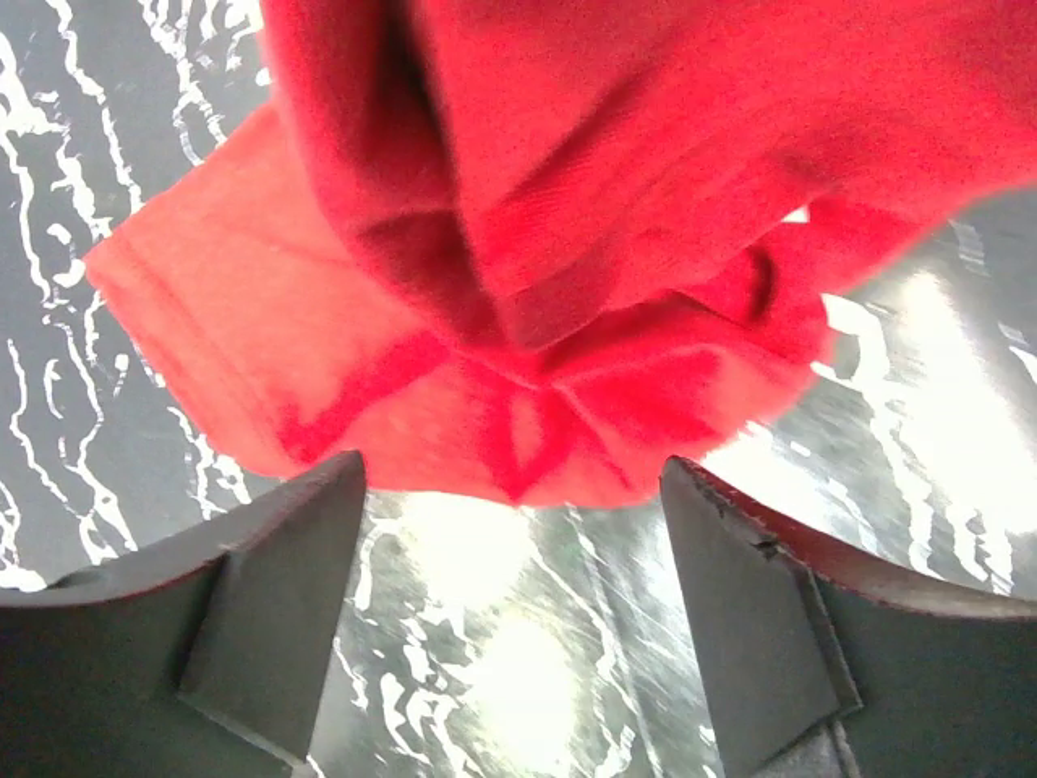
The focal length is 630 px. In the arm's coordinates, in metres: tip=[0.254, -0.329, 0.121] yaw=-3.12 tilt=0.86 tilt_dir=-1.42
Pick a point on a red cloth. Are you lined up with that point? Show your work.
Red cloth: pixel (483, 339)
Where the gripper would land, going straight down: (553, 438)
Gap right in the picture ≈ -0.025 m
Gap up in the picture ≈ 0.039 m
Picture right, in the arm's axes = (cos(yaw), sin(yaw)) = (cos(-3.12), sin(-3.12)) = (-1.000, -0.022)
Picture up, in the arm's axes = (-sin(yaw), cos(yaw)) = (0.022, -1.000)
Move = gap right · picture right + gap up · picture up = -0.025 · (-1.000, -0.022) + 0.039 · (0.022, -1.000) = (0.026, -0.038) m
New position = tip + move = (0.254, -0.329) + (0.026, -0.038) = (0.280, -0.367) m
Distance to move = √(0.026² + (-0.038)²) = 0.046 m
Lined up (within 0.02 m)? 0.046 ≥ 0.02, so no
